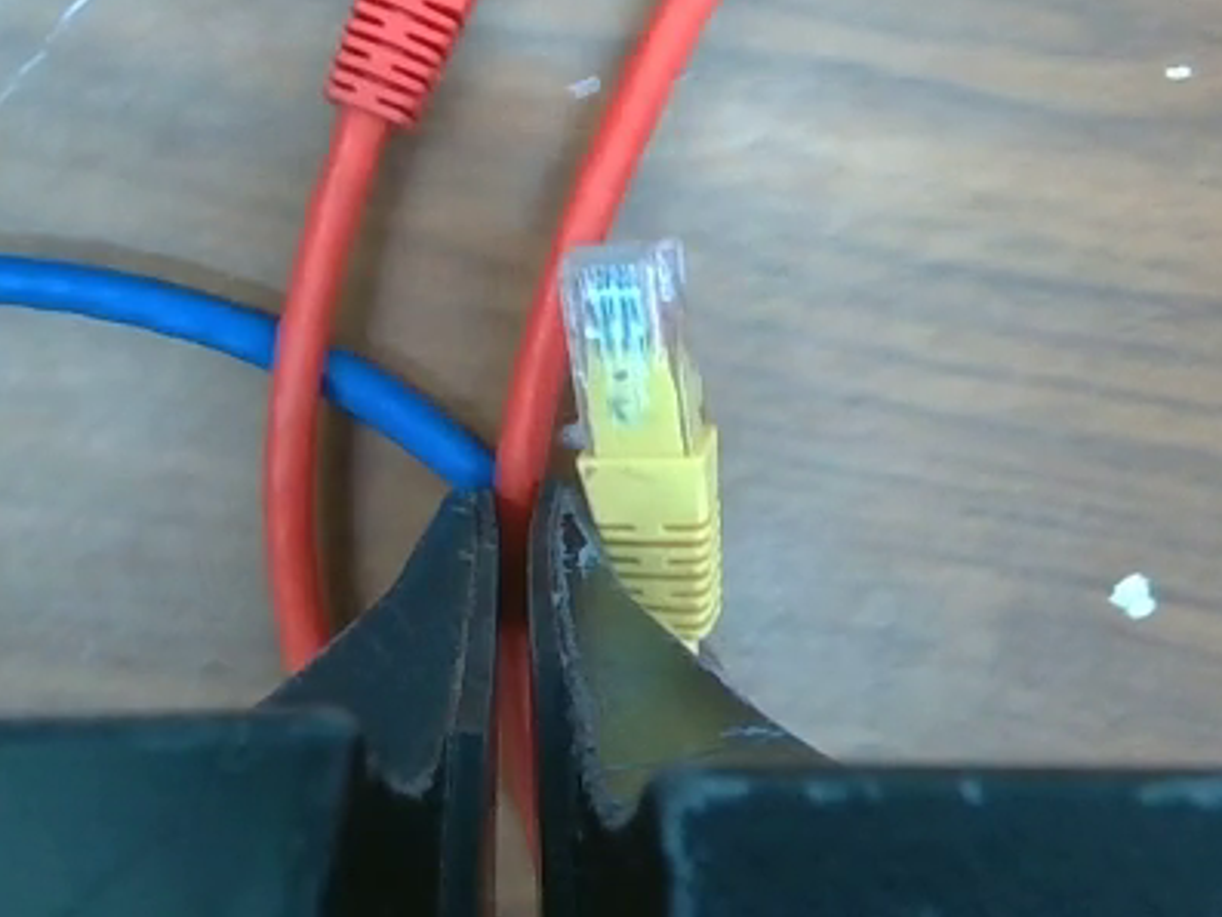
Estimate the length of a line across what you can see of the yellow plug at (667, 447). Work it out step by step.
Actual size ~ 1.6 cm
Endpoints: (578, 454), (719, 443)
Size in the image = sqrt((719 - 578)**2 + (454 - 443)**2) = 141 px
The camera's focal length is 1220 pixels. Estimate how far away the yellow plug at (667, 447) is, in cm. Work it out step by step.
Distance = focal length * actual size / size in the image = 1220 * 1.6 / 141 = 13.8 cm
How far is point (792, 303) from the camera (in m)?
0.158
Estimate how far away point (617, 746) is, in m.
0.074
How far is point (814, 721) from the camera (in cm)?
16.8
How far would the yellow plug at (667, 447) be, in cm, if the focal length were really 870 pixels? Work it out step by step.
Distance = focal length * actual size / size in the image = 870 * 1.6 / 141 = 9.9 cm
